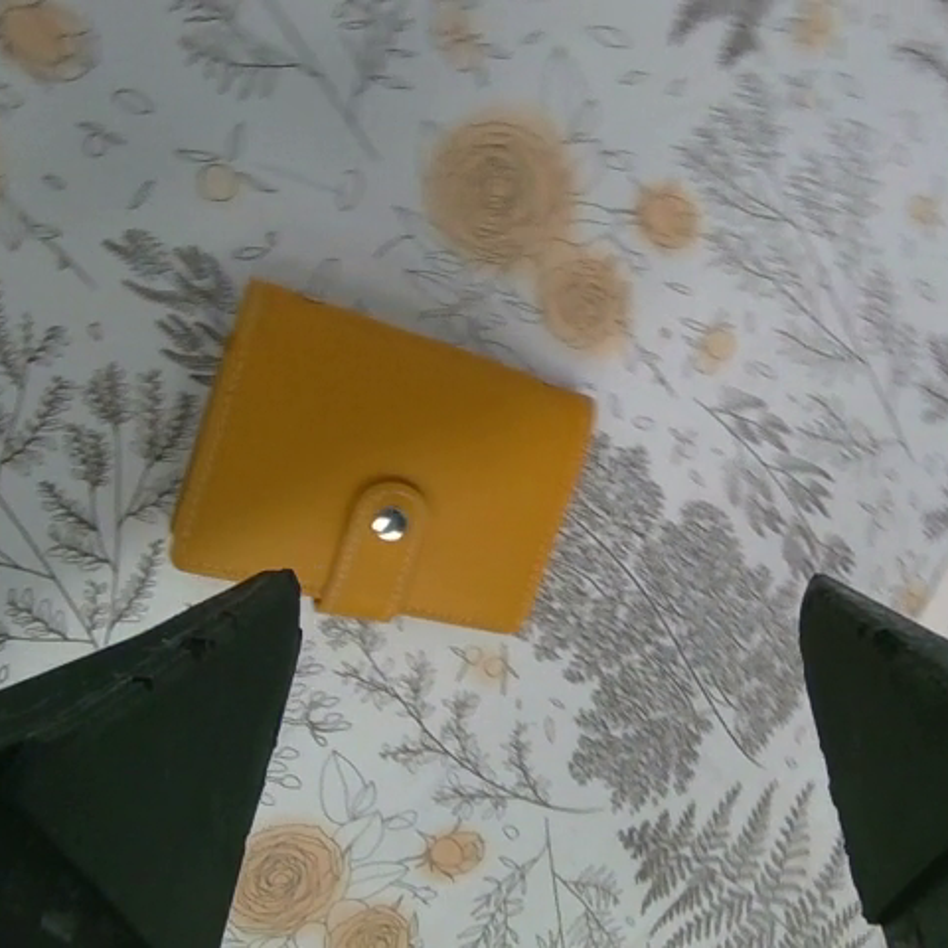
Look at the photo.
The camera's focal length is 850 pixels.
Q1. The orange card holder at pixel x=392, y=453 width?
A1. roughly 0.102 meters

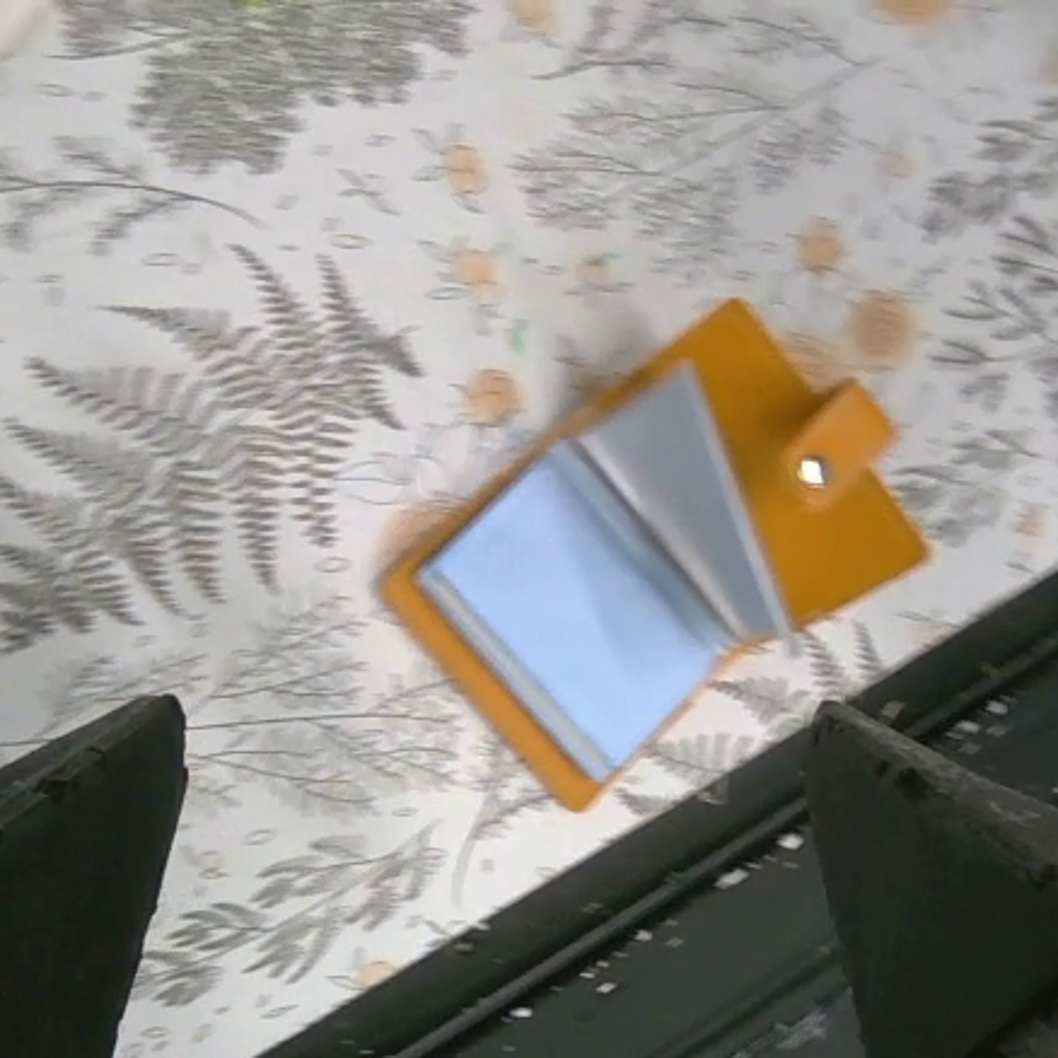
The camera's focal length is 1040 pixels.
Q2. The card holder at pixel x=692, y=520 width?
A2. roughly 0.098 meters

